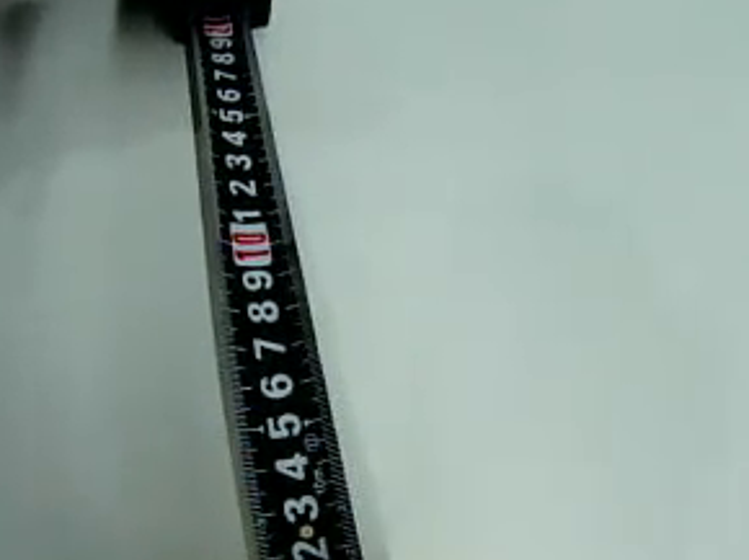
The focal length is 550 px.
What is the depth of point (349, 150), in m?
0.168
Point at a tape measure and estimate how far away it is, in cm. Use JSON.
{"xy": [290, 476], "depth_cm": 12.0}
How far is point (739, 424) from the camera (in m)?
0.138
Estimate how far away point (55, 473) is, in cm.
13.8
